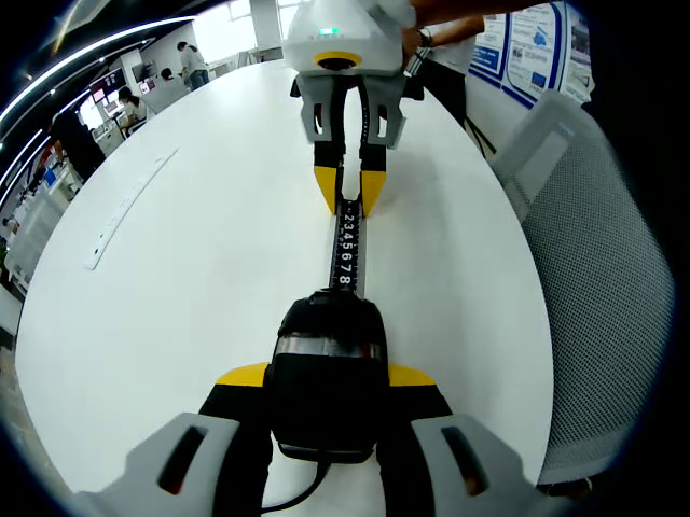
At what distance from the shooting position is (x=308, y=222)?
21.0 cm

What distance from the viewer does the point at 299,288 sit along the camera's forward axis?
0.174m

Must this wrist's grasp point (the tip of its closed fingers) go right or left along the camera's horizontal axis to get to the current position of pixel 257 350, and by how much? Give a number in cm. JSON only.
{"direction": "left", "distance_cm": 5.9}

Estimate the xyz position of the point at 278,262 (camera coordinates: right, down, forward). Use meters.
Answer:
(-0.046, -0.001, 0.187)

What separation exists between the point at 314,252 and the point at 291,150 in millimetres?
181

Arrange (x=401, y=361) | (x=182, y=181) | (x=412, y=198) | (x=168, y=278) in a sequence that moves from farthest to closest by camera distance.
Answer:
(x=182, y=181) → (x=412, y=198) → (x=168, y=278) → (x=401, y=361)

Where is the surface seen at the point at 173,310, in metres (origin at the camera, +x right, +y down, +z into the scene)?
(-0.145, 0.043, 0.164)

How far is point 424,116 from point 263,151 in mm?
317

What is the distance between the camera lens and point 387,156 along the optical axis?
26.8cm

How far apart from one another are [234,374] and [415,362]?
0.382 ft

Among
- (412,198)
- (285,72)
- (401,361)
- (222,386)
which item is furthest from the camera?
(285,72)

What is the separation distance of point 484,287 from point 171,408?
283mm

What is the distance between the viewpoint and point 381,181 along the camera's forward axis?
0.178m

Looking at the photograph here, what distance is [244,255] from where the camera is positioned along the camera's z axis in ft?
0.630

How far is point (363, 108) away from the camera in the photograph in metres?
0.150

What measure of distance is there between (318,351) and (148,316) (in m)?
0.197

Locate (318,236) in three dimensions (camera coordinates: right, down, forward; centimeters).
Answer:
(-1.4, -2.4, 20.0)

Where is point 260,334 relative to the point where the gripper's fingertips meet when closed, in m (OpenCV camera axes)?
(-0.057, -0.006, 0.039)

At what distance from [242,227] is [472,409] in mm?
257

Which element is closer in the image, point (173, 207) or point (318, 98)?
point (318, 98)

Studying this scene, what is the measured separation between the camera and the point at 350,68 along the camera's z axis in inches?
4.48

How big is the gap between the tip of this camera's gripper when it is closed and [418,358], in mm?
63

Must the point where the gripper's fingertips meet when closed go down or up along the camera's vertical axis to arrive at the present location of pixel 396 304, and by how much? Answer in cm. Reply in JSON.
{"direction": "up", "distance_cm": 2.8}

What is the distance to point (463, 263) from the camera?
0.591 feet

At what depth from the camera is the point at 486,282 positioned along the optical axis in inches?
6.64

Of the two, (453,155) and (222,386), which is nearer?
(222,386)

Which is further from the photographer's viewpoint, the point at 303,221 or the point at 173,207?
the point at 173,207
